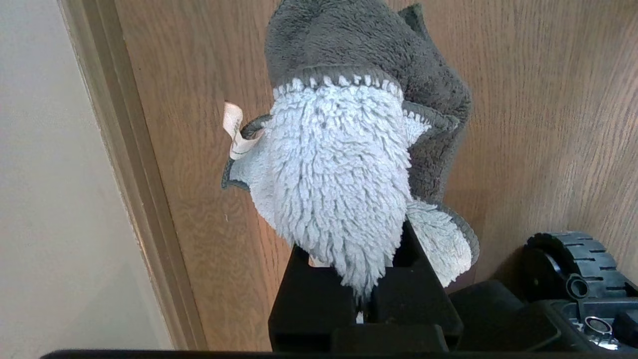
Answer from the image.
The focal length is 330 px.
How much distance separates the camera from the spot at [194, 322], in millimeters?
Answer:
Its depth is about 589 millimeters.
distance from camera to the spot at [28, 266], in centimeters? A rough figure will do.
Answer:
Somewhere near 29 centimeters.
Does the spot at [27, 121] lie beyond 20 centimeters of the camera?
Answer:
yes
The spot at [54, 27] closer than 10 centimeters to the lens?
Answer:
no
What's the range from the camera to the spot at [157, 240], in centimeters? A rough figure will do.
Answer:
Roughly 48 centimeters.
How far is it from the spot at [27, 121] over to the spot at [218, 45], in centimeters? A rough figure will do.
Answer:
22 centimeters
